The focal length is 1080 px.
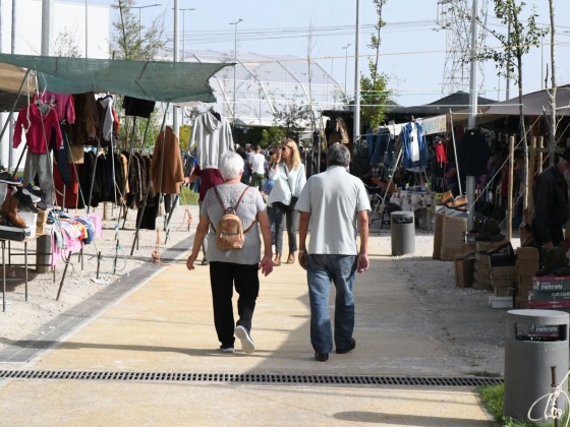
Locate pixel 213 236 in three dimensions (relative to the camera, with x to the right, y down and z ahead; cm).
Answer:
(-64, 21, 970)

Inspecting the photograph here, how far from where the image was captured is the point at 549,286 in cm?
1041

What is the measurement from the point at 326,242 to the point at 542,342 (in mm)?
2905

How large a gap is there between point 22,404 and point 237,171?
125 inches

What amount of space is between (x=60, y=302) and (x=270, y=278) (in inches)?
155

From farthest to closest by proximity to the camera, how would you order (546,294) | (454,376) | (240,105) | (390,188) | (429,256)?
(240,105) > (390,188) > (429,256) > (546,294) > (454,376)

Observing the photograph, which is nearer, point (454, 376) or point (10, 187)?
point (454, 376)

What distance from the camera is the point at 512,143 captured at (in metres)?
16.4

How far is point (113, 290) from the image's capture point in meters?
13.9

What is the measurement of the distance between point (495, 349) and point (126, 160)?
27.5ft

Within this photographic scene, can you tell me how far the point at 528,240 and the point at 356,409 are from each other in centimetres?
577

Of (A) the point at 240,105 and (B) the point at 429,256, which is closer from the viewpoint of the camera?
(B) the point at 429,256

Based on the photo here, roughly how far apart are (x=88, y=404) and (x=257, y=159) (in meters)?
21.0

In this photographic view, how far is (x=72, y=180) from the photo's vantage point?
1545 centimetres

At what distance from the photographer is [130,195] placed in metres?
17.3

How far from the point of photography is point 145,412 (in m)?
7.42

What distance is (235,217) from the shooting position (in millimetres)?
9518

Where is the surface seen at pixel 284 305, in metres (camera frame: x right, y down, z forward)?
(-0.01, 1.10, 12.93)

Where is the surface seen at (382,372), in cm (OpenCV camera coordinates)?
(81, 132, 899)

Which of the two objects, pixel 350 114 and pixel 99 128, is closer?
pixel 99 128

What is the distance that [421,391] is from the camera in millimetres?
8252

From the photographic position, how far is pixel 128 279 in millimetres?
15092

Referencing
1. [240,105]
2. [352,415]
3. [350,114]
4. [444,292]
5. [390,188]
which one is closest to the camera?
[352,415]
